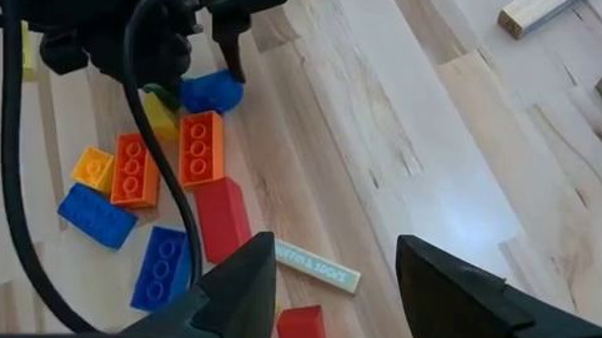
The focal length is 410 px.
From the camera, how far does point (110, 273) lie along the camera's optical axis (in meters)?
0.341

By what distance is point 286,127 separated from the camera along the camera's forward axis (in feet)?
1.147

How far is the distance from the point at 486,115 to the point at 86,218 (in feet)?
1.098

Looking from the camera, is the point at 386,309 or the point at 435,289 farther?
the point at 386,309

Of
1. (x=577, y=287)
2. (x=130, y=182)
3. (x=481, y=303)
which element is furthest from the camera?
(x=130, y=182)

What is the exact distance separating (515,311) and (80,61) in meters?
0.307

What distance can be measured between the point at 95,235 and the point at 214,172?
0.374ft

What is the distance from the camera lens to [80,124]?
40.3 cm

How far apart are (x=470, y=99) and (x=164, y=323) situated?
1.029 feet

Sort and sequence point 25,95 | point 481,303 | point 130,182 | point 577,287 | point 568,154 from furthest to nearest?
point 25,95
point 130,182
point 568,154
point 577,287
point 481,303

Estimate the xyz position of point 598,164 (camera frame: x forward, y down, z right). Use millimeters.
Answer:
(284, -3, 209)

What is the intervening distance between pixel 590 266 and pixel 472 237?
0.074 meters

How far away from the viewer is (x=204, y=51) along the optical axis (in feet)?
1.306

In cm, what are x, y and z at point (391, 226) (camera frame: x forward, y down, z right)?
(30.2, 4.3, 6.7)

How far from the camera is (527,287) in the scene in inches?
10.57

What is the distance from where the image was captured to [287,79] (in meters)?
0.366

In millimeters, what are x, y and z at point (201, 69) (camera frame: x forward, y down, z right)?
(392, -96, -95)

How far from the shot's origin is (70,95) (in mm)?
419

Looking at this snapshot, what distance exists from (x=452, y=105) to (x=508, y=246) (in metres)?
0.115

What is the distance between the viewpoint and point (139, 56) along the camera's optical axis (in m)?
0.243

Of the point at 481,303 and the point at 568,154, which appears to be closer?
the point at 481,303

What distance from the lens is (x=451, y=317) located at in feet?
0.248

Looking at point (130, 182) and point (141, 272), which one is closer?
point (141, 272)
